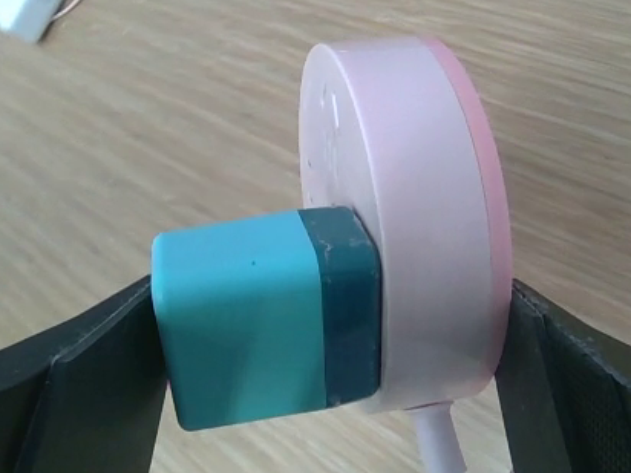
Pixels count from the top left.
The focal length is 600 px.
camera to pixel (241, 127) distance pls 390 mm
camera to the teal plug at (244, 320) distance pls 117 mm
camera to pixel (236, 270) distance pls 116 mm
camera to pixel (279, 156) distance pls 371 mm
camera to pixel (78, 83) distance pls 490 mm
camera to pixel (293, 77) distance pls 372 mm
Work out how far pixel (356, 80) is from the camera's viewpoint. 125 mm
